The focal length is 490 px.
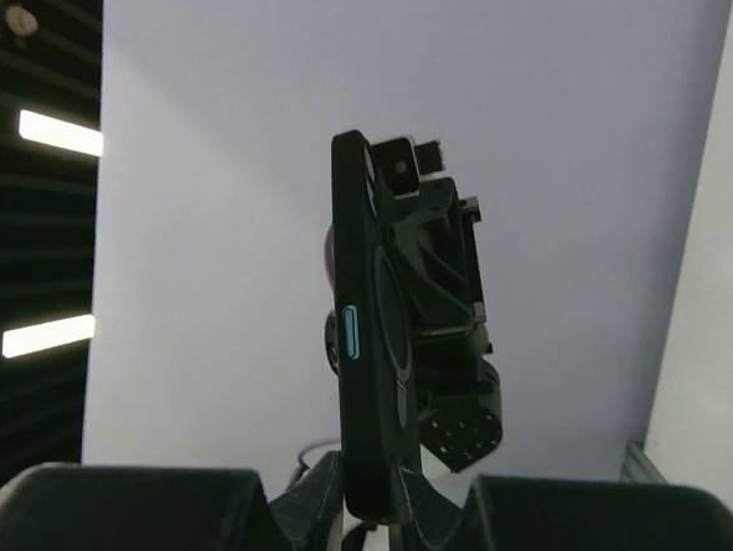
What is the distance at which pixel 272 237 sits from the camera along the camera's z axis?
76.0cm

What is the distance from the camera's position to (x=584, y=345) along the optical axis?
2.367ft

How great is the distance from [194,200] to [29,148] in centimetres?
158.6

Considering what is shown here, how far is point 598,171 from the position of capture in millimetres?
683

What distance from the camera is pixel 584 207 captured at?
0.694 m

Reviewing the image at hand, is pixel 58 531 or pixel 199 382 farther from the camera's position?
pixel 199 382

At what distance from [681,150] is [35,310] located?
2.204m

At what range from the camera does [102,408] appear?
0.855 metres

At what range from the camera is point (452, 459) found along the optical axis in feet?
1.293

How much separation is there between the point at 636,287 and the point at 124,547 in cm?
77.4

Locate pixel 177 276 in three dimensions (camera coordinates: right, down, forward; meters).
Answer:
(-0.309, 0.001, 0.799)

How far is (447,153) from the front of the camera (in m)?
0.715

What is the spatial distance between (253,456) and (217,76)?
2.024 ft

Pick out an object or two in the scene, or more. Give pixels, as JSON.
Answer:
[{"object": "cased phone", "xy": [365, 346]}]

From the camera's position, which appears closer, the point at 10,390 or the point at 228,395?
the point at 228,395

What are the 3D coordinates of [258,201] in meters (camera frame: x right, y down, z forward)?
(-0.167, -0.114, 0.756)

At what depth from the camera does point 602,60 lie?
0.661m
